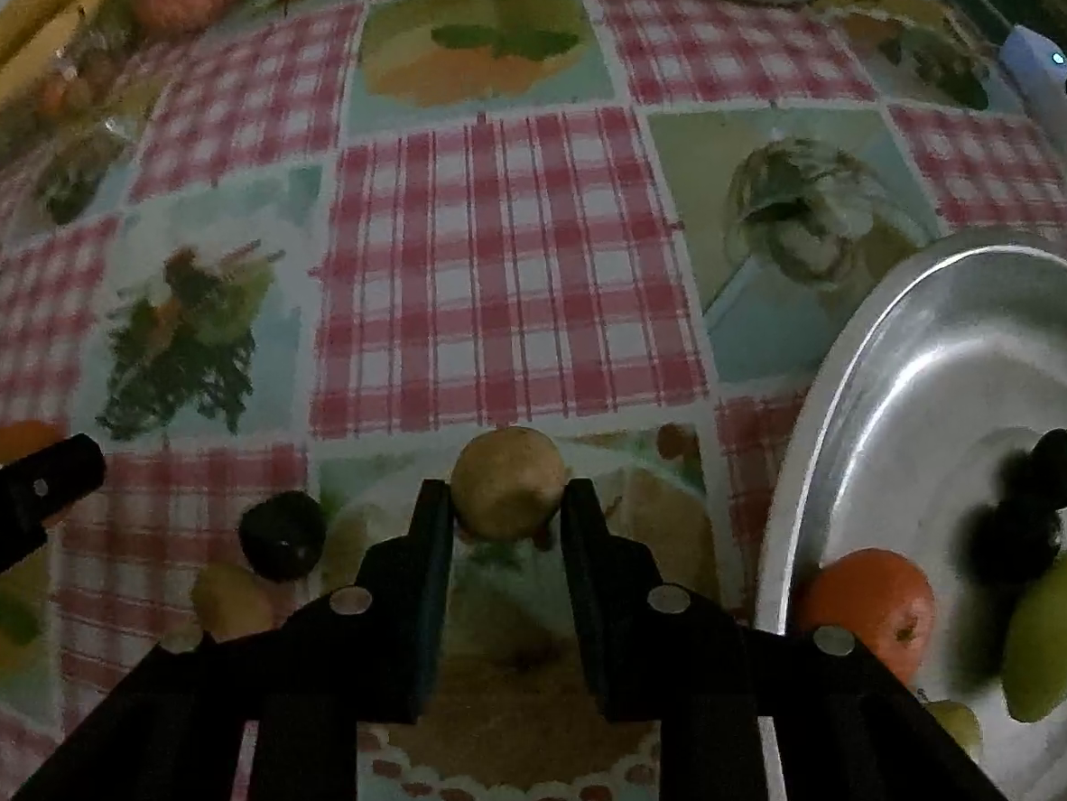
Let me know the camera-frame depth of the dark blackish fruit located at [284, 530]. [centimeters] 14 centimeters
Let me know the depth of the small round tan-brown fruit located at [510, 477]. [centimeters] 11 centimeters
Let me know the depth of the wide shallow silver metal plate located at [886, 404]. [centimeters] 14 centimeters
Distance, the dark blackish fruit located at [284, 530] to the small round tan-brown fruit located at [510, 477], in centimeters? 7 centimeters
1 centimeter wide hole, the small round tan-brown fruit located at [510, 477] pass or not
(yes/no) No
